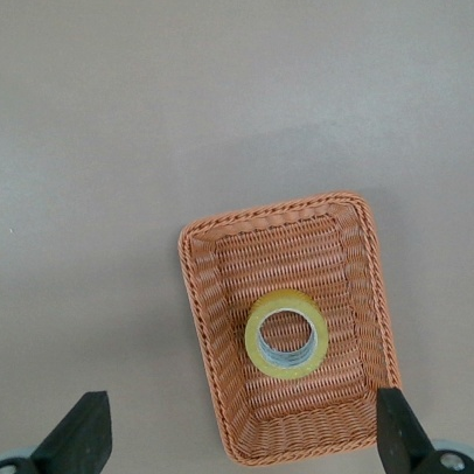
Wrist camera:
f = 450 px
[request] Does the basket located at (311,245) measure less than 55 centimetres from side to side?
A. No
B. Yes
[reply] B
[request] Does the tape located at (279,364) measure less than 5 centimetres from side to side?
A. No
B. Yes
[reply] A
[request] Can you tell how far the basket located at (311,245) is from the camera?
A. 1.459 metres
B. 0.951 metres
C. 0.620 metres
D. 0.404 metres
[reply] C
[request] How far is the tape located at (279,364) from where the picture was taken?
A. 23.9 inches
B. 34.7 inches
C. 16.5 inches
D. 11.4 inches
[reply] A
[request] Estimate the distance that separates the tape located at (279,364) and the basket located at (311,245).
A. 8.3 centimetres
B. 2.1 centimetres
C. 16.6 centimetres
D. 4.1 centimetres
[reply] C
